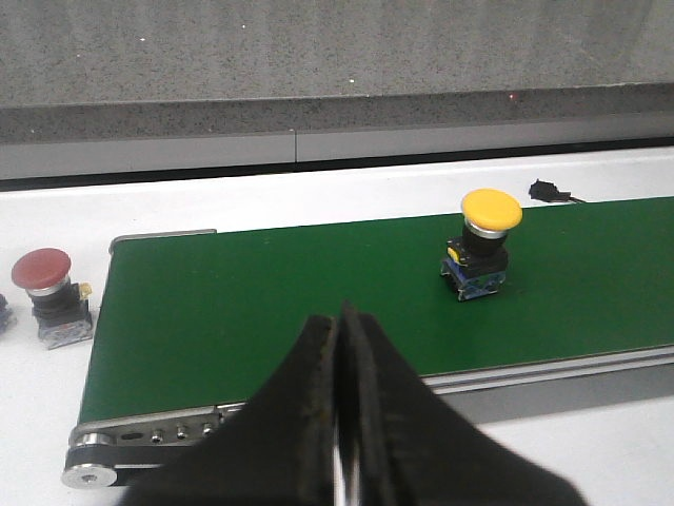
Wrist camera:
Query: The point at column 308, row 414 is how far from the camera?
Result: 0.075 m
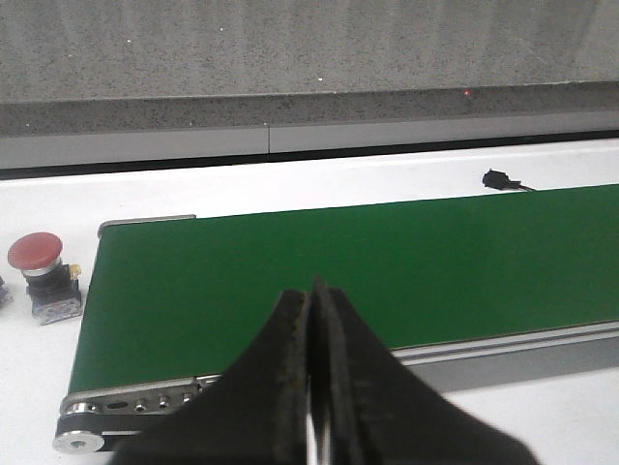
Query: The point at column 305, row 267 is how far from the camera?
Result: 0.377 m
